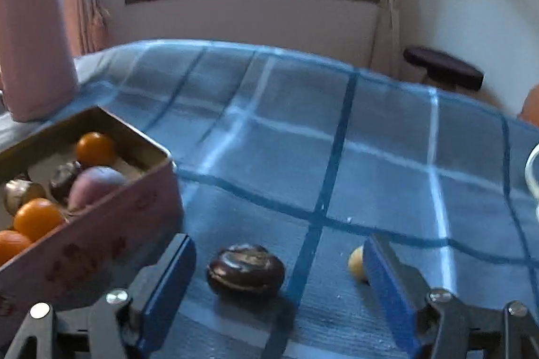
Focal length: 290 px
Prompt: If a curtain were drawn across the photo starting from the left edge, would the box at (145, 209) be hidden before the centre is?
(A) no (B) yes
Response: B

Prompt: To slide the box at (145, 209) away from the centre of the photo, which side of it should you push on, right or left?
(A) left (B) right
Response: B

